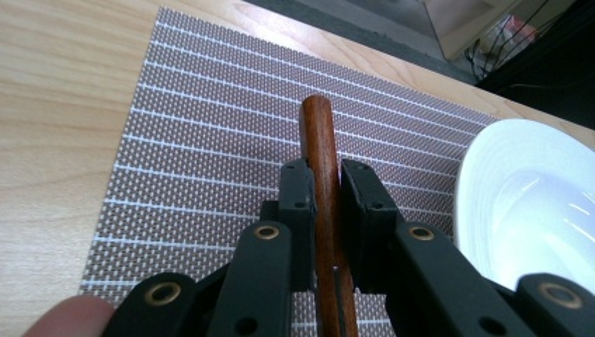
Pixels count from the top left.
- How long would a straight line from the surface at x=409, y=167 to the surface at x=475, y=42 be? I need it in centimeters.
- 196.8 cm
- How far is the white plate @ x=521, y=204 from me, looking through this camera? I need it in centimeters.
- 17.2 cm
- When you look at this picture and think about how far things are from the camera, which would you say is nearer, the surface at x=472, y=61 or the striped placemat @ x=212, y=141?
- the striped placemat @ x=212, y=141
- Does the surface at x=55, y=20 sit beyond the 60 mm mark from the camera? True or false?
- true
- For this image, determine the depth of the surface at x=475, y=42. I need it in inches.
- 68.2 in
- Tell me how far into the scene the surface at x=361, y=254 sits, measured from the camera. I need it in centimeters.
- 7.7 cm
